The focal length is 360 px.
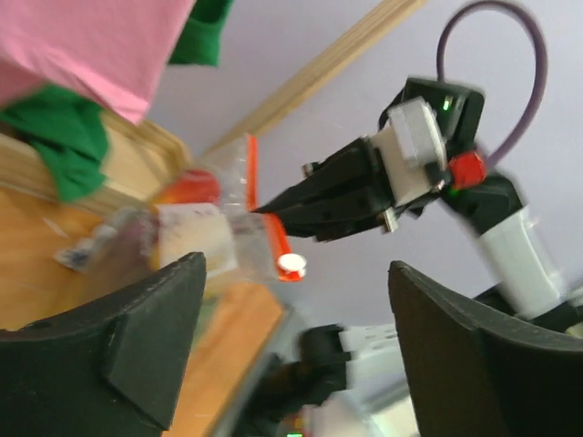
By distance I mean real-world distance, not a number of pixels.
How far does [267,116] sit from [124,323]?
1.831 feet

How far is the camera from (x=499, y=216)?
358 mm

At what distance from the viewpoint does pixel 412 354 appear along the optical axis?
119 mm

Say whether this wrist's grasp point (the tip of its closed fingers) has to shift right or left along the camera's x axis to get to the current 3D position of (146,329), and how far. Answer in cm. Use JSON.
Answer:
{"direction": "left", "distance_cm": 4.0}

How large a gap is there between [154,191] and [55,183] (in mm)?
245

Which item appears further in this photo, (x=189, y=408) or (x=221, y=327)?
(x=221, y=327)

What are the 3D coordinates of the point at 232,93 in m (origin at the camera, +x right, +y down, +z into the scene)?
(-0.145, -0.289, 0.798)

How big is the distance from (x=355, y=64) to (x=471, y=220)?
499mm

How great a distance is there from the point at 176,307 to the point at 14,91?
1.022ft

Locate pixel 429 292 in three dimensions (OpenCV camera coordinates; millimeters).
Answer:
(39, 21, 105)

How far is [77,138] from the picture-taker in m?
0.406

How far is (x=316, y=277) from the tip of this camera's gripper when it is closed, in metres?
0.683

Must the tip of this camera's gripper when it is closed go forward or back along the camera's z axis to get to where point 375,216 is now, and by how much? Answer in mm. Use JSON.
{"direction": "forward", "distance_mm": 140}

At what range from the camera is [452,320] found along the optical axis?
8.8cm

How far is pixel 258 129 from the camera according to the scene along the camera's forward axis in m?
0.607

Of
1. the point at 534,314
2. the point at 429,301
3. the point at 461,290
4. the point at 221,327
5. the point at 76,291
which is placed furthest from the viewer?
the point at 461,290

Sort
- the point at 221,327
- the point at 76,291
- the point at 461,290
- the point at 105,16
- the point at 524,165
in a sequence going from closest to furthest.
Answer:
the point at 105,16
the point at 76,291
the point at 221,327
the point at 524,165
the point at 461,290

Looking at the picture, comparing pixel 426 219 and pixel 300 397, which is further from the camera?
pixel 426 219

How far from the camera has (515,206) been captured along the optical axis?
359mm

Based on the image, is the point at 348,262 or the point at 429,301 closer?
the point at 429,301

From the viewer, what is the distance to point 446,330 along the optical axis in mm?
92

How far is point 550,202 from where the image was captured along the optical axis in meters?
0.685

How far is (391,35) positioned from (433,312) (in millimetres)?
744

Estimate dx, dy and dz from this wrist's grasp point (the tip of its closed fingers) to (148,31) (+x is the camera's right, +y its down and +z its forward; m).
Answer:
(-0.101, -0.149, 0.092)

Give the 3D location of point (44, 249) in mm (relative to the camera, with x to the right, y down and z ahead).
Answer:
(-271, 30, 376)

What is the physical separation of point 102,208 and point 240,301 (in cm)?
28.8

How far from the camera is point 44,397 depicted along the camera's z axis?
6.0 cm
